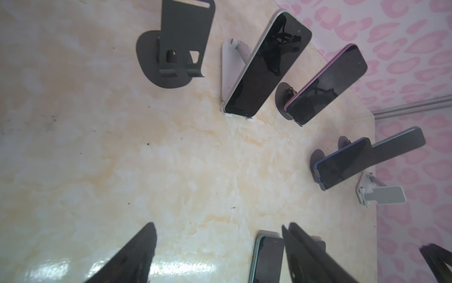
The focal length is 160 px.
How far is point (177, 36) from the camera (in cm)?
17.4
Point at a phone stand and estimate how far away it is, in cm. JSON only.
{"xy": [165, 46], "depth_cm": 17.8}
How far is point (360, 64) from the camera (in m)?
0.286
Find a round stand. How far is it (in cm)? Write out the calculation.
Pixel: (284, 93)
Edge pixels: (283, 116), (285, 82)
Size in the image = √((285 − 283)² + (116 − 82)²) = 34 px
True size ≈ 8.2 cm
Depth = focal length × true size / size in the image = 160 × 8.2 / 34 = 38.6 cm
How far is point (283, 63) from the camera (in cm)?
23.2
